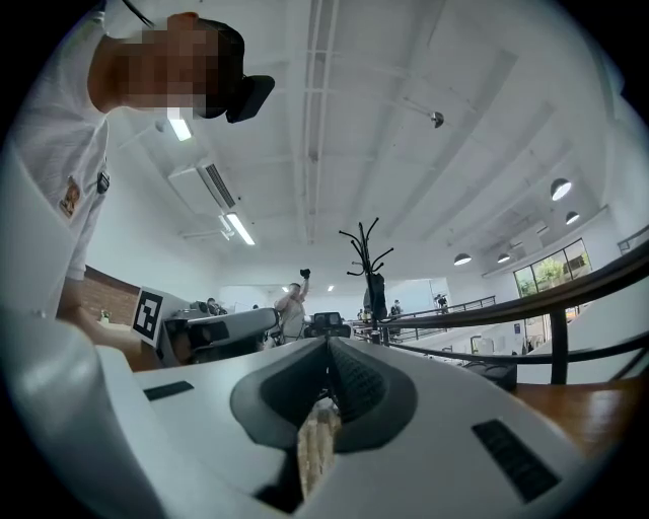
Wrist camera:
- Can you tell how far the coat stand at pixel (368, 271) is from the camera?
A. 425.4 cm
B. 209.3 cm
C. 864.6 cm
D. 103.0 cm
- D
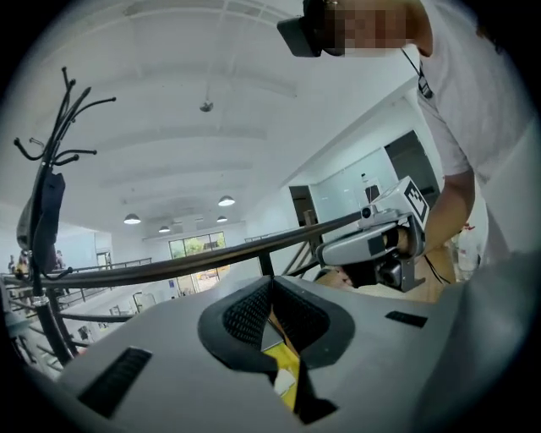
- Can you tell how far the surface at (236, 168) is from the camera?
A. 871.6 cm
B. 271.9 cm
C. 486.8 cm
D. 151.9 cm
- C
